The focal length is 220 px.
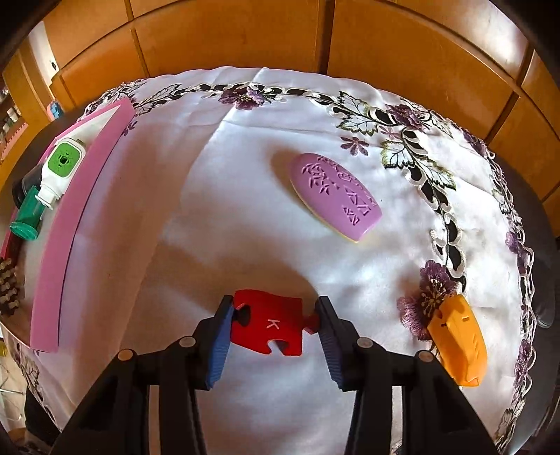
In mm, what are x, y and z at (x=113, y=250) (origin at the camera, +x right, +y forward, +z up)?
(-125, 131, -4)

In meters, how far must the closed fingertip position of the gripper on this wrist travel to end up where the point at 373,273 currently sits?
0.07

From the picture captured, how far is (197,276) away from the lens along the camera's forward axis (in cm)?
12.7

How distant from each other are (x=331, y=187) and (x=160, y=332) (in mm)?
139

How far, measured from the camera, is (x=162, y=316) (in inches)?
4.55

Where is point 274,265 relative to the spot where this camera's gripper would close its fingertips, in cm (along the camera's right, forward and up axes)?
(-0.1, 0.3, 2.4)

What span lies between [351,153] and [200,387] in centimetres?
19.9

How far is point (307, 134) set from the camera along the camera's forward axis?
0.598ft

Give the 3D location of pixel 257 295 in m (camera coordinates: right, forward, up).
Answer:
(-0.010, 0.112, -0.027)

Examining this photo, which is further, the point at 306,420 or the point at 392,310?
the point at 392,310

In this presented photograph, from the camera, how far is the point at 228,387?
0.10 metres

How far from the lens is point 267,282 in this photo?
0.418ft

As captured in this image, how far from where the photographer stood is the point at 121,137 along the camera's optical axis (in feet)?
0.62

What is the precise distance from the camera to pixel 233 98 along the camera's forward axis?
21.0 cm

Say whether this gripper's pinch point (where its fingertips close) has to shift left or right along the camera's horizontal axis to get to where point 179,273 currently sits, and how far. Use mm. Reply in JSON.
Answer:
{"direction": "left", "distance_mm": 62}

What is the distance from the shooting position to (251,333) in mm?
104

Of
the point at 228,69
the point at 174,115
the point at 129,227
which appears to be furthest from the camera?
the point at 228,69

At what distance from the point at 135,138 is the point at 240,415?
27.4cm

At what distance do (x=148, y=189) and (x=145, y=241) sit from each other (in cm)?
5.0

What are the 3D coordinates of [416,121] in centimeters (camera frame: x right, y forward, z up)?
(18.7, 20.5, 16.3)

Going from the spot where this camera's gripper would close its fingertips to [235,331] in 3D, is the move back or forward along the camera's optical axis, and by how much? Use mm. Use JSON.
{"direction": "back", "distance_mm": 24}

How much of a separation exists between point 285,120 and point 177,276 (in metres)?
0.17

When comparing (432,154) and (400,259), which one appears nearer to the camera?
(400,259)

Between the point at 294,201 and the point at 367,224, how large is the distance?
0.177 ft

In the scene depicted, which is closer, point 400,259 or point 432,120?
point 400,259

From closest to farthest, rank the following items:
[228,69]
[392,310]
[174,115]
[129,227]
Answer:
[392,310] < [129,227] < [174,115] < [228,69]

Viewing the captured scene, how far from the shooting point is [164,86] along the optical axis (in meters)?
0.24
